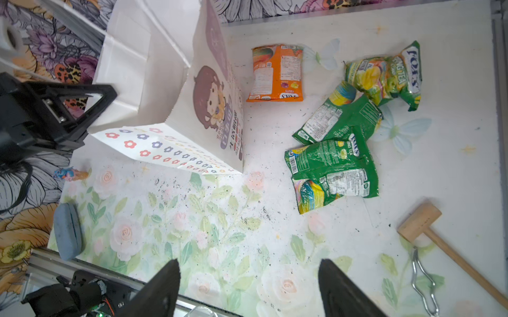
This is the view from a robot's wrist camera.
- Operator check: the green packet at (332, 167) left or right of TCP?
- Right.
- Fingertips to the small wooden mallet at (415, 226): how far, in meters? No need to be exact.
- 0.38 m.
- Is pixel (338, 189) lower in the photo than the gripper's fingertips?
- No.
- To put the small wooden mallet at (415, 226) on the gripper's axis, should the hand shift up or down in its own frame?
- Down.
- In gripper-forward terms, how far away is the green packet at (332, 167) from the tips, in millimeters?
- 258 mm.
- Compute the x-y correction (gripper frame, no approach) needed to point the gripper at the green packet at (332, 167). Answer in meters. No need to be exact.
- Right 0.17 m, then down 0.07 m.
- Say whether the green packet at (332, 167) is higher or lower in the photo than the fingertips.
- Higher.
